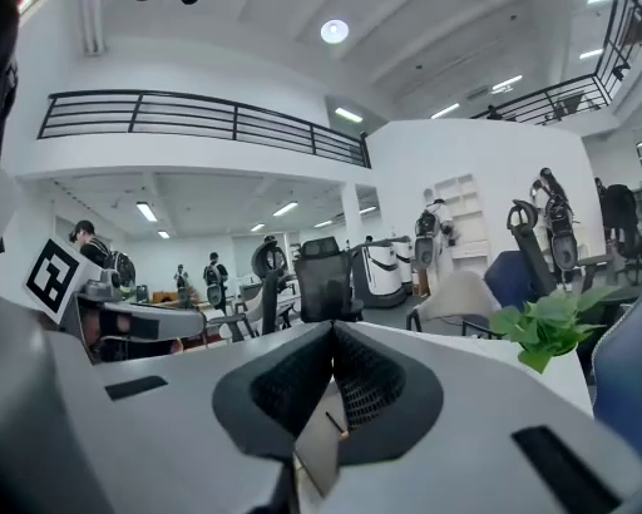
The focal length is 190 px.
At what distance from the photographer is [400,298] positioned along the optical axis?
273.1 cm

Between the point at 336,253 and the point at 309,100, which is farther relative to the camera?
the point at 309,100

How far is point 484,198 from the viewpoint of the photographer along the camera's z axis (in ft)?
7.312

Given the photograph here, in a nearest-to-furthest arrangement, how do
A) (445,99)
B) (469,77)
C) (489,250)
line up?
(489,250), (469,77), (445,99)

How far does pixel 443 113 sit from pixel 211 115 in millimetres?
7001

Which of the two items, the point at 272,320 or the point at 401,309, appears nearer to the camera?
the point at 272,320

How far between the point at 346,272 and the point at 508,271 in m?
1.252

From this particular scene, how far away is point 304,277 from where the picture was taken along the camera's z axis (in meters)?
1.675

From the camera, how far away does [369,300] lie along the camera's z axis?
2874mm

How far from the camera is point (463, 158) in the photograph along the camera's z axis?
2371 mm

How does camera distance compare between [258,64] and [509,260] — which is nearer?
[509,260]

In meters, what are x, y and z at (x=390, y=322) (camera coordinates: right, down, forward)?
(0.870, 0.856, 2.284)

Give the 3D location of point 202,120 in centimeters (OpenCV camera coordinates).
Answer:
(-182.4, -195.4, 215.7)

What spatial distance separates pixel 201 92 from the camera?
2075 millimetres

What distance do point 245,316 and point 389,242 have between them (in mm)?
2400

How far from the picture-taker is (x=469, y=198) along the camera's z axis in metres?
2.410

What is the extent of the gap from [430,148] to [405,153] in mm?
545

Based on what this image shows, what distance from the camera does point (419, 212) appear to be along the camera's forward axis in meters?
3.163

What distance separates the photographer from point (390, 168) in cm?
357.4

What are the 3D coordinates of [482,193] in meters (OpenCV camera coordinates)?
(2.510, -0.928, 2.243)

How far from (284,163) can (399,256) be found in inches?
96.39

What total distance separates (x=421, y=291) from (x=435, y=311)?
206.9cm

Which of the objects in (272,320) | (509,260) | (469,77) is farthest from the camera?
(469,77)
